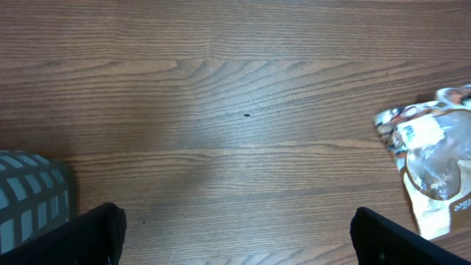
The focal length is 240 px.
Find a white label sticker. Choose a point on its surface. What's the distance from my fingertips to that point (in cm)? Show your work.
Where the fingertips would meet: pixel (234, 217), depth ≈ 9.5 cm
White label sticker: pixel (421, 132), depth ≈ 35.0 cm
Ahead = object depth - fingertip depth = 35.0 - 9.5 = 25.5 cm
Right of the fingertips ≈ 27.3 cm
Down from the fingertips ≈ -3.5 cm
Straight-line distance = √(ahead² + right² + down²) = √(25.5² + 27.3² + (-3.5)²) = 37.5 cm
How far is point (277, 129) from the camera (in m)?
0.351
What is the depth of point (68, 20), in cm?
30.5
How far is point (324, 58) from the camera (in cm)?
35.9
